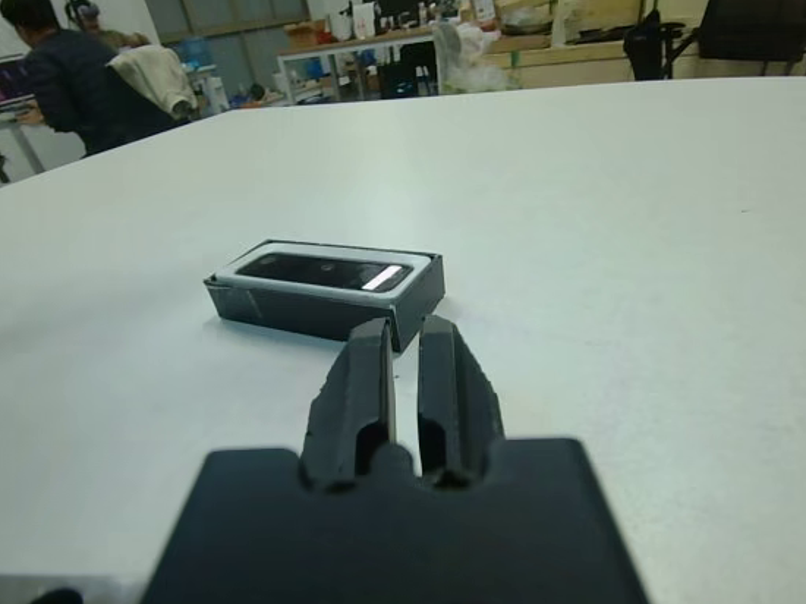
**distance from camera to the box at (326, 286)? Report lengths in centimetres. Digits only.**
19.0

